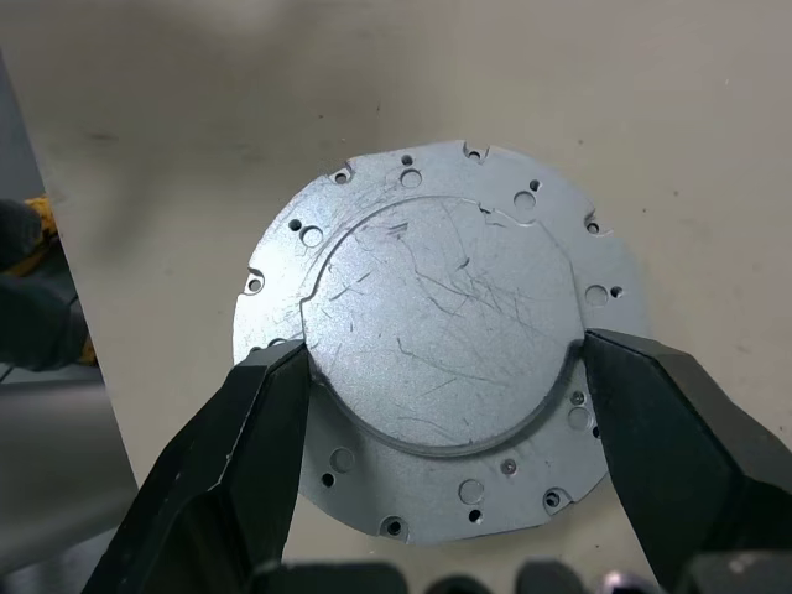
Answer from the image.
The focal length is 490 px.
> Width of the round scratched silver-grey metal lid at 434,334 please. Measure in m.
0.073 m.
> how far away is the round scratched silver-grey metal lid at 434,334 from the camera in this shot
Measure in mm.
100 mm.
